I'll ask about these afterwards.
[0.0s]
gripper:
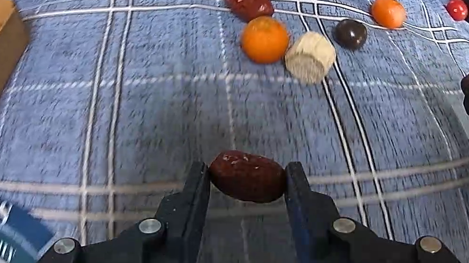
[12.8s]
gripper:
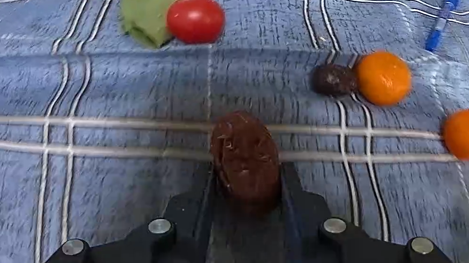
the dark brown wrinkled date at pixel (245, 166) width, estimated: 2.6 cm
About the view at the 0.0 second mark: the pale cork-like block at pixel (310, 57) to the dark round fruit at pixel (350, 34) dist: 6.2 cm
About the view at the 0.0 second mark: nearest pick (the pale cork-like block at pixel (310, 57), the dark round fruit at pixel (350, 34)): The pale cork-like block
